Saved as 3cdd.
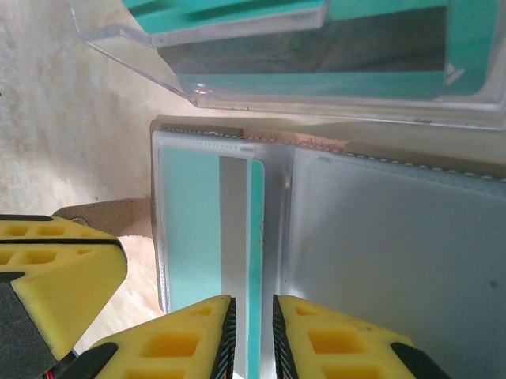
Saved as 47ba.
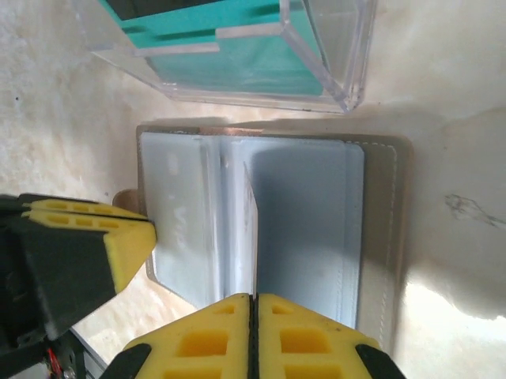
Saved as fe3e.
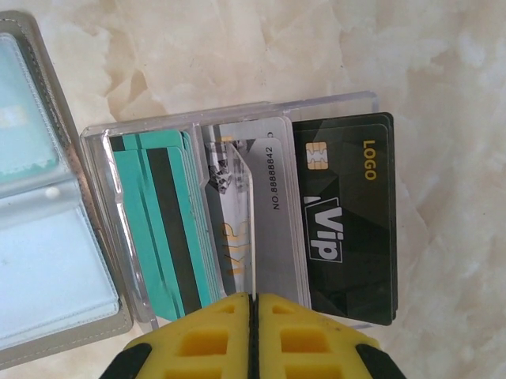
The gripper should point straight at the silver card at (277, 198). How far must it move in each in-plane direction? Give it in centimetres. right 0.9 cm, up 1.8 cm
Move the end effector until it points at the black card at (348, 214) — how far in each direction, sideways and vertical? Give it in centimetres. right 3.8 cm, up 1.0 cm
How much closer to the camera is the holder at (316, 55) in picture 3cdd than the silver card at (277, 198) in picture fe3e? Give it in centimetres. 4.5 cm
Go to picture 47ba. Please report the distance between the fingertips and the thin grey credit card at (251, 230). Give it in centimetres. about 4.4 cm
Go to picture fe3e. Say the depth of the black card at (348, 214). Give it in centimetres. about 12.5 cm
